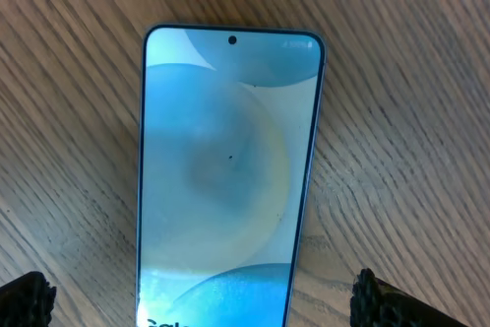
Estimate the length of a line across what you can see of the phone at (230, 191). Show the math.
Physical span ≈ 7.6 cm
Edge pixels: (139, 187), (307, 195)
Apparent span = sqrt((307 - 139)^2 + (195 - 187)^2) = 168 px
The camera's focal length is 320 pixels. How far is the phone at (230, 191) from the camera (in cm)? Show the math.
Depth = focal length * physical span / apparent span = 320 * 7.6 / 168 = 14.5 cm
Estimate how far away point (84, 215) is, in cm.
16.2
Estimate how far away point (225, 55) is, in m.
0.132
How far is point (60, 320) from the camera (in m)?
0.177
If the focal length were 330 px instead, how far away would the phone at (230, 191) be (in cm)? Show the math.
Depth = focal length * physical span / apparent span = 330 * 7.6 / 168 = 14.9 cm
